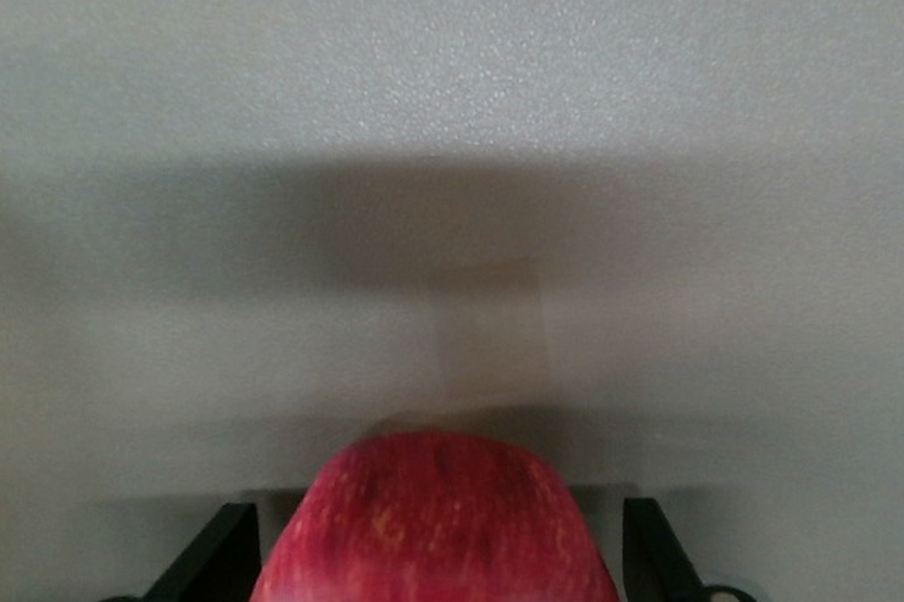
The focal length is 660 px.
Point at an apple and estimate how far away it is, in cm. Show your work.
Position in the image: (433, 550)
Endpoints: (273, 550), (596, 550)
Apparent size = 596 − 273 = 323 px
Physical size ≈ 5.5 cm
Depth = focal length × physical size ÷ apparent size = 660 × 5.5 ÷ 323 = 11.2 cm
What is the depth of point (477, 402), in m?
0.146
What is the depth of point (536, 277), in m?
0.141
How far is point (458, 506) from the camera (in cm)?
11.2
